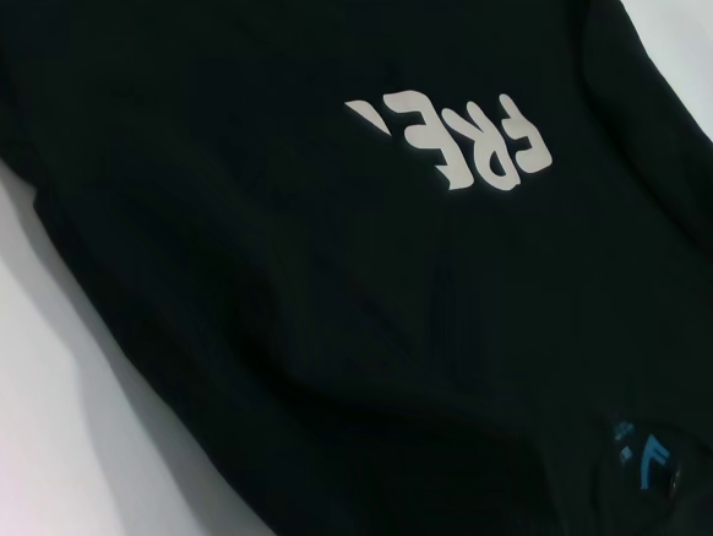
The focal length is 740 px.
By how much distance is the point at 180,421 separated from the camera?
0.695ft

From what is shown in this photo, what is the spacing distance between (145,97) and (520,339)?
0.569 ft

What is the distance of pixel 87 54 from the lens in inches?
9.59

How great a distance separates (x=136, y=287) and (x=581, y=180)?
27.1 centimetres

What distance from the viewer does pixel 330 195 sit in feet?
0.92

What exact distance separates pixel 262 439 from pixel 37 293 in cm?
7.5

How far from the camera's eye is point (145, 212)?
0.735 ft

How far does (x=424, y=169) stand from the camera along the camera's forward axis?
327 mm

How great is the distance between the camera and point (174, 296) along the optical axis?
0.22 m

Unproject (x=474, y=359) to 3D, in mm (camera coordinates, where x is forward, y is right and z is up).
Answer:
(286, 45, -35)

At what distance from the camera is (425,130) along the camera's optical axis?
0.34 meters

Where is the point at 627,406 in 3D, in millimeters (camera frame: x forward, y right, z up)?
(332, 119, -61)

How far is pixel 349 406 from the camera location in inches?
8.93

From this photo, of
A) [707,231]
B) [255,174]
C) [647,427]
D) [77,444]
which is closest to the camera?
[77,444]

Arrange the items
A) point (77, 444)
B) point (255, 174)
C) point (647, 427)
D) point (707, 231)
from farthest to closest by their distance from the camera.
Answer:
point (707, 231)
point (647, 427)
point (255, 174)
point (77, 444)

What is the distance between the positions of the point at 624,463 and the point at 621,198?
0.17 m

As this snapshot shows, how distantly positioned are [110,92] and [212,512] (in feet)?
0.44

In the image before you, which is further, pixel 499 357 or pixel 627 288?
pixel 627 288

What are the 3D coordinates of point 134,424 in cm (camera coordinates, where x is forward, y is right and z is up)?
(20.3, -6.1, -4.3)

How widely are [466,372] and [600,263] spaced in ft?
0.44

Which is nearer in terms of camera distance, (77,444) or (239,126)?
(77,444)

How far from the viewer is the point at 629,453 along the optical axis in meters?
0.32
